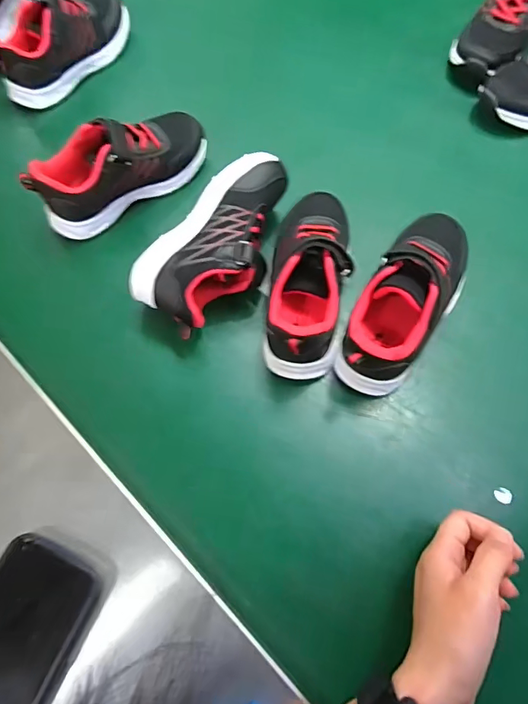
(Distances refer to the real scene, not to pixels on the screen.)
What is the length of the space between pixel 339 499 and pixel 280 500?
52 mm

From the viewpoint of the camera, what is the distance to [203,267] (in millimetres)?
397

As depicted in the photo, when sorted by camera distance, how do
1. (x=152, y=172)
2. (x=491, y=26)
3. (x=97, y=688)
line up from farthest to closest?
1. (x=491, y=26)
2. (x=152, y=172)
3. (x=97, y=688)

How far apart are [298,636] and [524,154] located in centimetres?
53.8

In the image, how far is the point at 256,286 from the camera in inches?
17.17

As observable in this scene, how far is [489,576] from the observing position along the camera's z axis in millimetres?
270

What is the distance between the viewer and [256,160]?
42.1cm

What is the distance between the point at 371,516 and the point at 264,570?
9.9 centimetres

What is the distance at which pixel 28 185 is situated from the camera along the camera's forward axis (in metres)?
0.433

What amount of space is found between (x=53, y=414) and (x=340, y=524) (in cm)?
26.4

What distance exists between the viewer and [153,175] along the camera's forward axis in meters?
0.470

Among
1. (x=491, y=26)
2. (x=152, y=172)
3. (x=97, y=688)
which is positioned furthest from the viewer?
(x=491, y=26)

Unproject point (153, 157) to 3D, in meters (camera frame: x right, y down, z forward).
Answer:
(-0.113, -0.197, 0.459)

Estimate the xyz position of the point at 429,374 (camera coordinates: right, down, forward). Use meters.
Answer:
(0.154, 0.021, 0.414)

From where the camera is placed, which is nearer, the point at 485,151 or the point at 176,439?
the point at 176,439

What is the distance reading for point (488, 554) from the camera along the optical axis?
0.282 meters

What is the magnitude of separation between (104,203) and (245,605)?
399 millimetres

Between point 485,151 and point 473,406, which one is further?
point 485,151

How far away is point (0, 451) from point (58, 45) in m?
0.472

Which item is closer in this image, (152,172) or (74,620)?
(74,620)

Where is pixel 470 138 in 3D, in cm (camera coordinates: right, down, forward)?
(23.9, -24.6, 52.0)

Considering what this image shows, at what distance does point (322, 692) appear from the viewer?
12.35 inches

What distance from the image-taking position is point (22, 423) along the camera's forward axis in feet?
1.263
